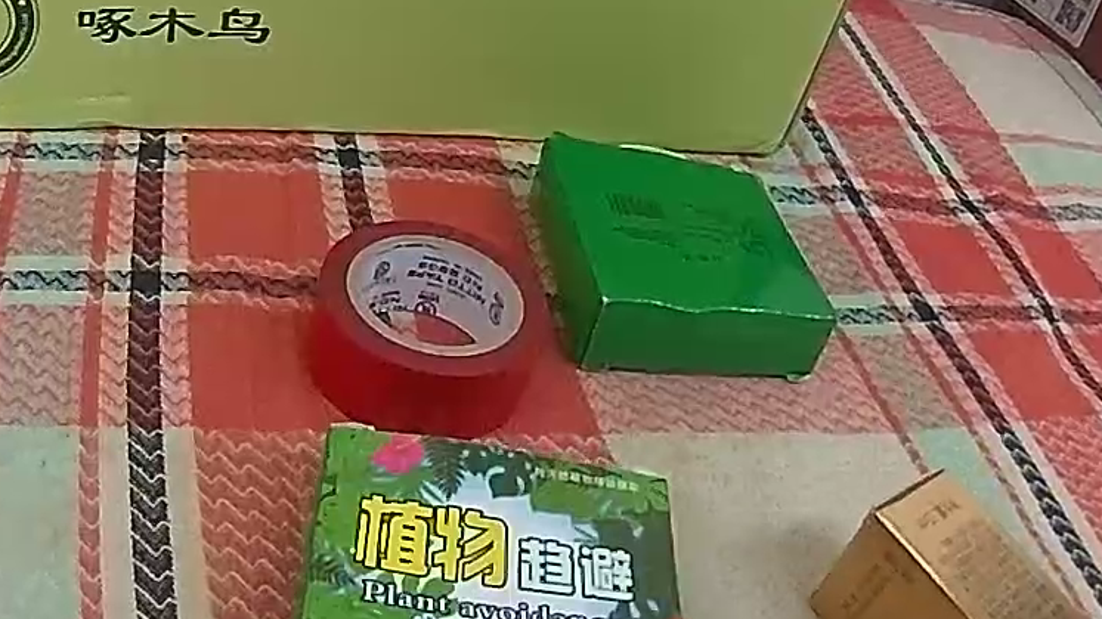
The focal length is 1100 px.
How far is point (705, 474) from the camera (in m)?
0.223
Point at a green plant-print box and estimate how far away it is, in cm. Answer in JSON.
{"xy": [488, 618], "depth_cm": 15.5}
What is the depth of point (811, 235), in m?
0.300
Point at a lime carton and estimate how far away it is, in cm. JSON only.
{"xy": [296, 14], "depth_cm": 24.8}
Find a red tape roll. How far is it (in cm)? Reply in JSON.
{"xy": [423, 330], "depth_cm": 20.9}
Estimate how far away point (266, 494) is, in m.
0.193
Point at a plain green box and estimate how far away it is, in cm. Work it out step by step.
Pixel: (683, 269)
Endpoints: (544, 250), (809, 267)
Size in pixels = √((809 − 544)² + (267 − 250)²) = 266 px
True size ≈ 6.4 cm
Depth = focal length × true size / size in pixels = 1100 × 6.4 / 266 = 26.5 cm
